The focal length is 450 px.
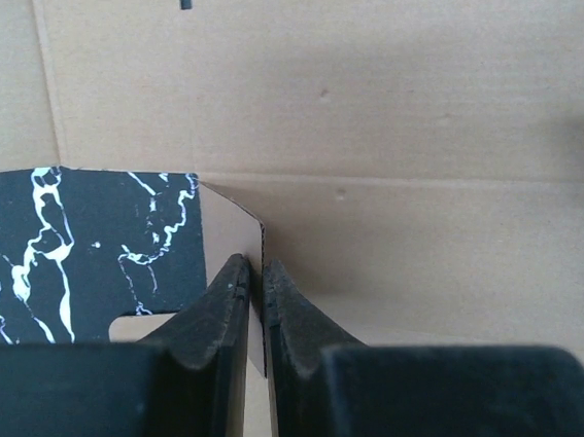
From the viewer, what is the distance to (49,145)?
0.614 feet

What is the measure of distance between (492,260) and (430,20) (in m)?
0.083

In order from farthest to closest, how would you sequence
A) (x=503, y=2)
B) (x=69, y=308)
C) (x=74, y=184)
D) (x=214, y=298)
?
(x=69, y=308), (x=74, y=184), (x=503, y=2), (x=214, y=298)

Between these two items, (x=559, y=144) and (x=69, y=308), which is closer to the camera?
(x=559, y=144)

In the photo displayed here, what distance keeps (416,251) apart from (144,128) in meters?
0.115

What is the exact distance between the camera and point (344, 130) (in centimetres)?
15.7

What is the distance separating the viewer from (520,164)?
0.483 ft

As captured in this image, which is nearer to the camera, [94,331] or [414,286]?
[414,286]

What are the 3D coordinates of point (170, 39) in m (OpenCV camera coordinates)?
(-0.045, -0.066, 0.160)

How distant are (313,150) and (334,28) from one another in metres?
0.041

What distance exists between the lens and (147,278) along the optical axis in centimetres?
19.8

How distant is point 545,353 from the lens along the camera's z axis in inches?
1.39

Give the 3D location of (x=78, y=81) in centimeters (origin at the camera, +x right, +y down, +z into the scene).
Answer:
(-8.7, -5.6, 17.4)

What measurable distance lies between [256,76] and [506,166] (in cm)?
8.9

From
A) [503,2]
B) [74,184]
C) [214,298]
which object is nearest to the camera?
[214,298]

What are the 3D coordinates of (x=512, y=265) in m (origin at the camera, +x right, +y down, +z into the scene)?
(0.076, 0.016, 0.158)

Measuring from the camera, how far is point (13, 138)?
0.609 feet

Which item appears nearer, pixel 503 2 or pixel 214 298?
pixel 214 298

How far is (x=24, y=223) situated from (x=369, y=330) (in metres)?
0.167

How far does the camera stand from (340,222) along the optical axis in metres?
0.168

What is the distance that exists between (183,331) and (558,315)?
137 millimetres

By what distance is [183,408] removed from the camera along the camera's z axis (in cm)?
4.7

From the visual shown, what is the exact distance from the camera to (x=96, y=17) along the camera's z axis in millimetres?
164
